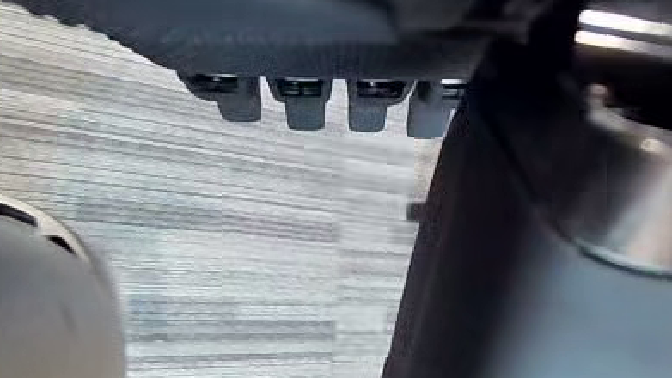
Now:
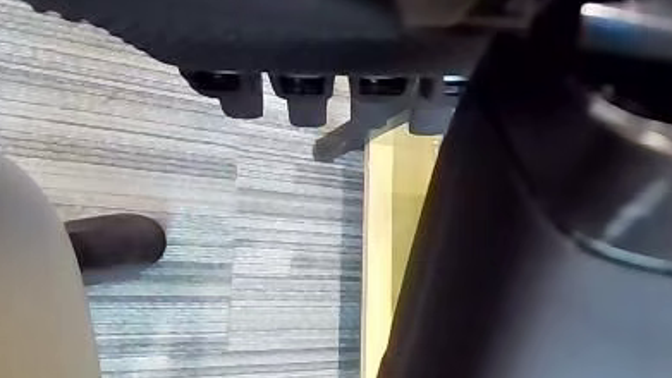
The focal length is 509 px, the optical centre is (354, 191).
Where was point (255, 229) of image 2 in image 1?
[352, 287]
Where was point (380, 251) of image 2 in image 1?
hidden
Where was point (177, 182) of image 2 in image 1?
[291, 249]
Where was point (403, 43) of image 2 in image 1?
on the gripper
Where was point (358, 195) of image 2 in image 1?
hidden
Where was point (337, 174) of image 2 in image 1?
hidden
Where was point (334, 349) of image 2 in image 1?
out of view
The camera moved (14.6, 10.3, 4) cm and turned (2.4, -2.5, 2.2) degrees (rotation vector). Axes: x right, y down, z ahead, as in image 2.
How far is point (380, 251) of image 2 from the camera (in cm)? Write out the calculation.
In image 1: hidden, so can't triangulate
Depth ~ 53.7 cm
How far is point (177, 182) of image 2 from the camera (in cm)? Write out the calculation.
In image 1: (291, 249)
Lens distortion: small
Without the rotation = (291, 249) rotated by (-2.4, 2.5, -2.2) degrees = (316, 272)
Parallax in x = 316 - 177 = 139 px
Pixels from centre = 316 - 354 = -38 px
Depth = (focal length * move right - pixels from centre * move ahead) / parallax = (509 * 14.6 - (-38) * 4) / 139 = (7431.4 - (-152)) / 139 = 7583.4 / 139 = 54.6 cm
